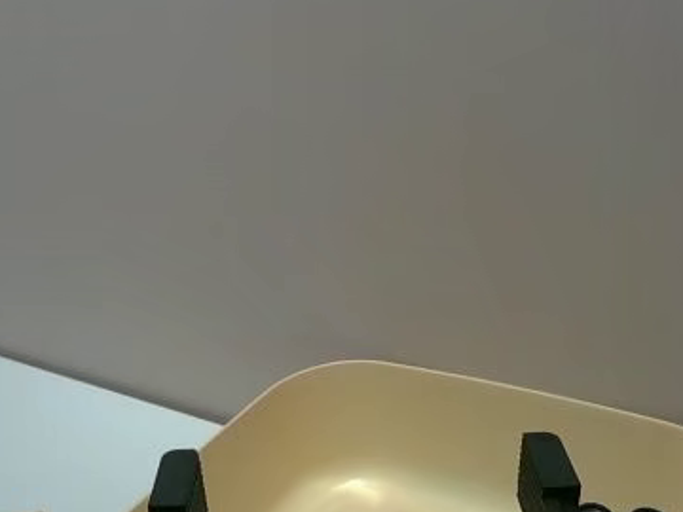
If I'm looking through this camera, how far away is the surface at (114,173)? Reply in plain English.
I'd estimate 18.9 in.
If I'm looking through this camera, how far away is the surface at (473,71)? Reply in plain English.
I'd estimate 13.0 in.
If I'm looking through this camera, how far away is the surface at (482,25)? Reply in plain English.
I'd estimate 12.6 in.
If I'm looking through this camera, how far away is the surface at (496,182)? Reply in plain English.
I'd estimate 13.6 in.
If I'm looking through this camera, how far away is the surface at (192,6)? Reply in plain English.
I'd estimate 15.5 in.
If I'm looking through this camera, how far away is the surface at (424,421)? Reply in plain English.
I'd estimate 15.9 in.
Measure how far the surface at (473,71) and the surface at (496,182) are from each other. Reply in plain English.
Looks like 2.0 in.
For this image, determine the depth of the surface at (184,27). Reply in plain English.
It's roughly 15.8 in from the lens.
